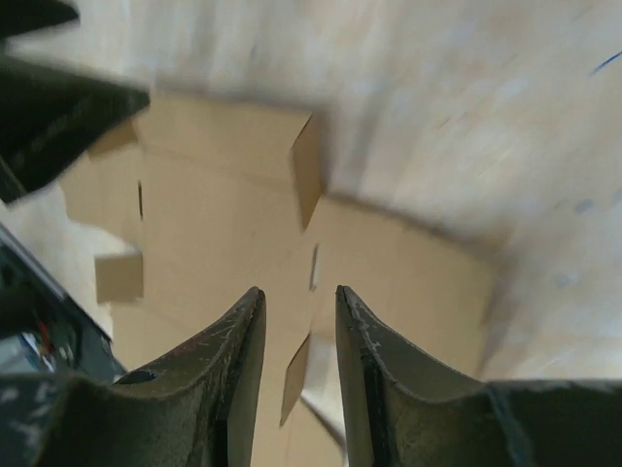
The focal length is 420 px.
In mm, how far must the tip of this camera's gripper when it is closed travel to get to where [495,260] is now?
106

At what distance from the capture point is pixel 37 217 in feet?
1.544

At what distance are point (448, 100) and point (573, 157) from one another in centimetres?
6.0

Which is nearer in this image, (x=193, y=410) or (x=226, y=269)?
(x=193, y=410)

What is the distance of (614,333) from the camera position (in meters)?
0.179

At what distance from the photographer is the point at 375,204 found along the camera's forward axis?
0.231 metres

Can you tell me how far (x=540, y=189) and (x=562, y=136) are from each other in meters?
0.023

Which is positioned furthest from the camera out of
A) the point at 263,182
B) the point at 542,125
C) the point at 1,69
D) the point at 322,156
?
the point at 263,182

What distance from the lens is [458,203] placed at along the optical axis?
0.206m

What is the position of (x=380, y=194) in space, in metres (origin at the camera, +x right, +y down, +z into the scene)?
(0.038, -0.021, 0.228)

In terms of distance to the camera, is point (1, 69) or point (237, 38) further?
point (237, 38)

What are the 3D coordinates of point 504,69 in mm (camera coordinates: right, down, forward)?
(85, -72, 183)

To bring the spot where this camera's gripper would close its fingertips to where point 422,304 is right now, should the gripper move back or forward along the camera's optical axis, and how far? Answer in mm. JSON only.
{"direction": "forward", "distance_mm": 77}

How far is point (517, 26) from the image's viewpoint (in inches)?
7.00

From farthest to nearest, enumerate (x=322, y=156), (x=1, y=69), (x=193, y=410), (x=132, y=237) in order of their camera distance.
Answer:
(x=132, y=237), (x=322, y=156), (x=1, y=69), (x=193, y=410)

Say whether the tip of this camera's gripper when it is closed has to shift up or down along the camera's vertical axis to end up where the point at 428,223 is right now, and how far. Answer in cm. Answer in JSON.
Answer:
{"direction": "up", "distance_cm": 2.7}

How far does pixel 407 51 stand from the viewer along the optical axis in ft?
0.674

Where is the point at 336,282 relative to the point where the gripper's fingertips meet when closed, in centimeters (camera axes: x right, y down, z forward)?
(1.9, 0.8, 10.7)

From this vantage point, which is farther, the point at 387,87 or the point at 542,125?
the point at 387,87

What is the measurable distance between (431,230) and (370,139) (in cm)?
5.8

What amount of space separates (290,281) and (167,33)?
0.195 meters

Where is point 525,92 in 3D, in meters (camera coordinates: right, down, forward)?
(0.093, -0.061, 0.181)

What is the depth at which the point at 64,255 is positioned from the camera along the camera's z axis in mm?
450

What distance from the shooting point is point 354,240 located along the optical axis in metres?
0.243

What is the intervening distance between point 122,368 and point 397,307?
1.048 feet

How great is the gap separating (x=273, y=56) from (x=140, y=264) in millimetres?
219

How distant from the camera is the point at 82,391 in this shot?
0.034m
